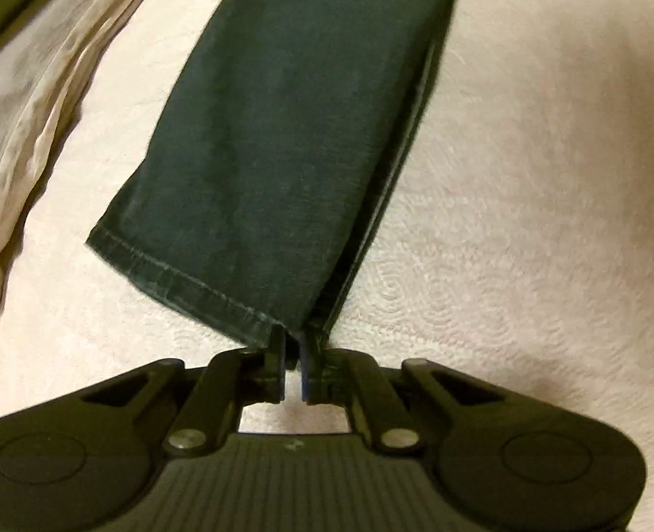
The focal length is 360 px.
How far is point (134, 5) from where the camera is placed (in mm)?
331

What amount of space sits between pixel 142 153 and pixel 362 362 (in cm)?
23.1

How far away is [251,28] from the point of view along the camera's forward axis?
208mm

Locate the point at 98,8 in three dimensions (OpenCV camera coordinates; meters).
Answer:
(-0.273, -0.316, 0.289)

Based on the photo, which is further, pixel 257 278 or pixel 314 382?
pixel 257 278

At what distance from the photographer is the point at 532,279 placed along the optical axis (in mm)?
145

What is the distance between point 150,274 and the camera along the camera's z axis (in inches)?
7.84

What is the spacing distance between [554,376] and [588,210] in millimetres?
80

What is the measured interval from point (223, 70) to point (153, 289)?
148mm

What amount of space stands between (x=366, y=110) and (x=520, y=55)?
0.106 m

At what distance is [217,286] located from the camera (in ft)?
0.603

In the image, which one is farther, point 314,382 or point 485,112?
point 485,112

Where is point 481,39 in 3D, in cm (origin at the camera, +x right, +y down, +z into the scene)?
(9.7, -13.8, 17.6)

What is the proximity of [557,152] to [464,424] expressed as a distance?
0.500 feet

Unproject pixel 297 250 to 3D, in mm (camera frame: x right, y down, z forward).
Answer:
(-15, -7, 176)

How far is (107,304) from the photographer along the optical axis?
0.709 ft

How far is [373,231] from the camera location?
6.87 inches

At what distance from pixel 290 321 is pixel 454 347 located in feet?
0.253

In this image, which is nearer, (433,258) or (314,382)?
(314,382)

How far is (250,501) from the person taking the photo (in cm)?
4.7

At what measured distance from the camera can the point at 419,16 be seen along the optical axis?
178 mm
